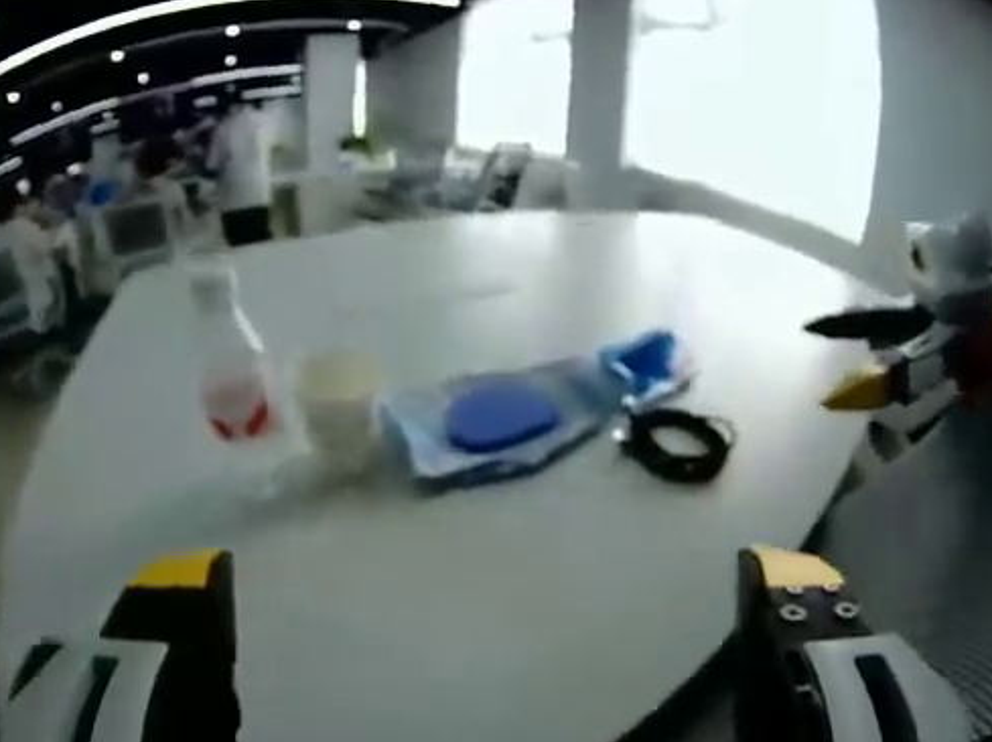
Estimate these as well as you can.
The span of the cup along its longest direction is 9.6 centimetres.
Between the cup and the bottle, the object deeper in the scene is the cup.
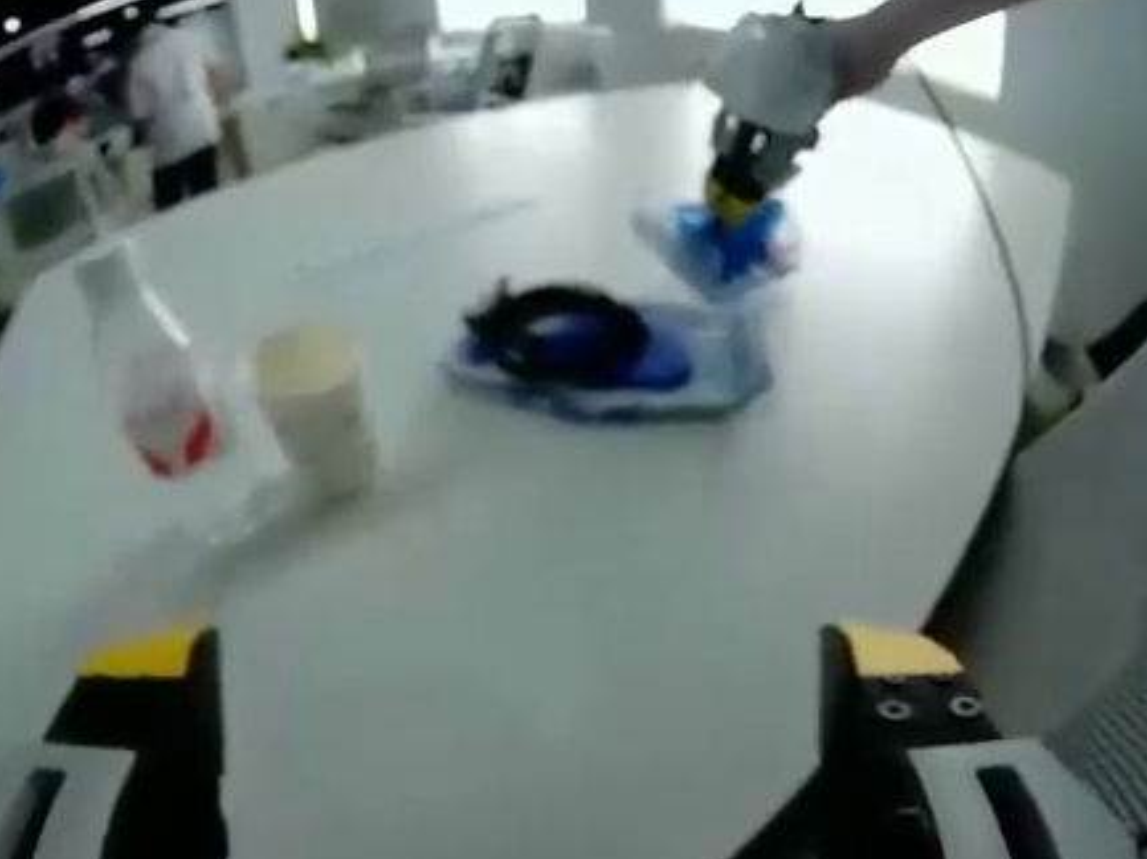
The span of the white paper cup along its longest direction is 9.2 centimetres.
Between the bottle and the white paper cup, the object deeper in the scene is the white paper cup.
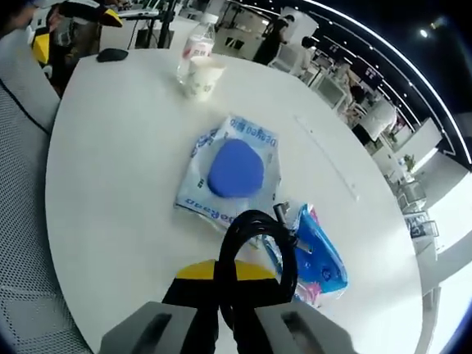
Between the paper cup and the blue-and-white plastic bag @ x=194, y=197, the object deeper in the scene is the paper cup.
